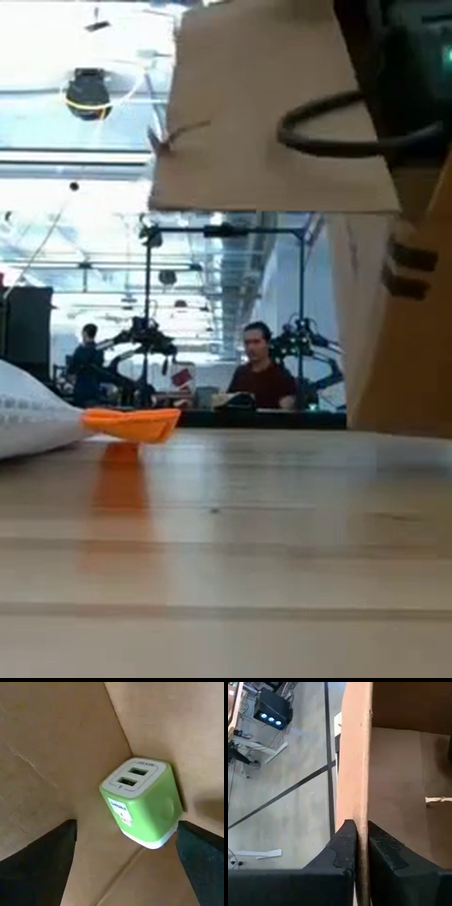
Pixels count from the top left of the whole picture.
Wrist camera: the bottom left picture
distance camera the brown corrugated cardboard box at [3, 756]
8.4 centimetres

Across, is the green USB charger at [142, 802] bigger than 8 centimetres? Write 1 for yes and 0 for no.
0

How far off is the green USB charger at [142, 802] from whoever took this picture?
9.4 centimetres

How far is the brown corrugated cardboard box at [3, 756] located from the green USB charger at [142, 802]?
6.3 centimetres

